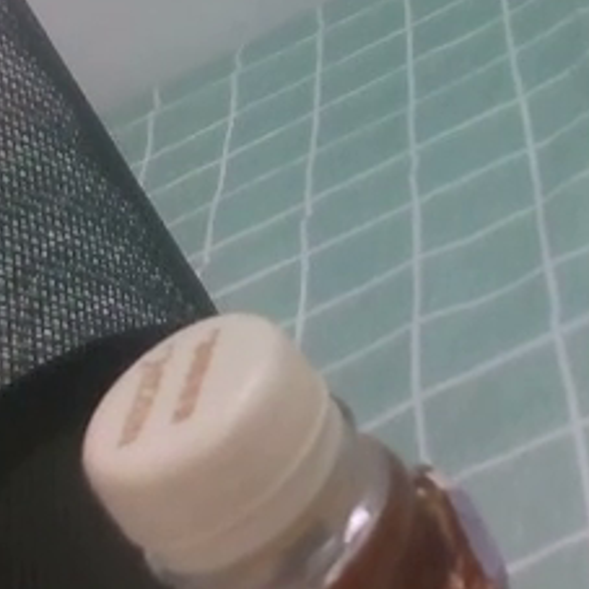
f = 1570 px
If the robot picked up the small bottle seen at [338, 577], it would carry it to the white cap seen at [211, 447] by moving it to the left in the frame.
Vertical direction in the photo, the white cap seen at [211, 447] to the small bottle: down.
